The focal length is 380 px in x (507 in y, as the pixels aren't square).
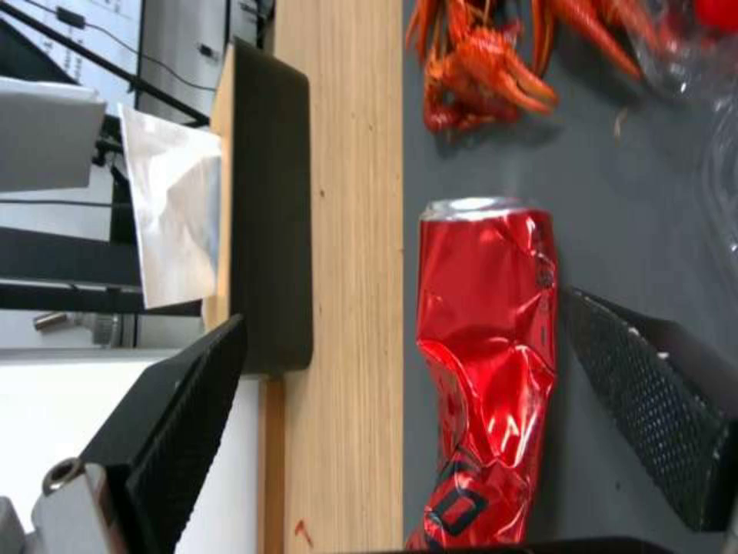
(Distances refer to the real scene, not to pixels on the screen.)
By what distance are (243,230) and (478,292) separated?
0.220 metres

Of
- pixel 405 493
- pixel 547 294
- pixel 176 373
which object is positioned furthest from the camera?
pixel 405 493

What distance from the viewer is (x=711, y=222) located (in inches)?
4.92

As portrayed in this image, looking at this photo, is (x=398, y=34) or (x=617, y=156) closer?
(x=617, y=156)

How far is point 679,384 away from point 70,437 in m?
0.368

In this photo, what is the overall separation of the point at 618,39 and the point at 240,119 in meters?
0.275

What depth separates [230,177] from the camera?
31.3cm

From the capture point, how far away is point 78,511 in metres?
0.060

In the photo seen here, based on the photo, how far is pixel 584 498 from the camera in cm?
16.0

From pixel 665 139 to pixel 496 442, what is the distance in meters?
0.108

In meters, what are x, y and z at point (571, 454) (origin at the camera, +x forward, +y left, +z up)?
(0.164, -0.090, -0.057)

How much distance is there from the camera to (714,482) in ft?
0.221

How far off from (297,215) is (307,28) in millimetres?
181

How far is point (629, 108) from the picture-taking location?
0.486 ft

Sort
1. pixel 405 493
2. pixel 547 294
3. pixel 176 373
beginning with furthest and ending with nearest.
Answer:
pixel 405 493 → pixel 547 294 → pixel 176 373

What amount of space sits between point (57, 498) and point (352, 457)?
26.7 cm

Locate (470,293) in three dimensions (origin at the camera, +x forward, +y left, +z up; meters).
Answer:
(0.161, -0.044, -0.004)

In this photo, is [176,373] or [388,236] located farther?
[388,236]

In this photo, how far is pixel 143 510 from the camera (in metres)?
0.067

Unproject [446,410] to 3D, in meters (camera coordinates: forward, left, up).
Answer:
(0.177, -0.037, -0.046)

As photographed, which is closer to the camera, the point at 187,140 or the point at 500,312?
the point at 500,312

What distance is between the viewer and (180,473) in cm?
7.9

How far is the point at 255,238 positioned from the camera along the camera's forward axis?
1.046 feet
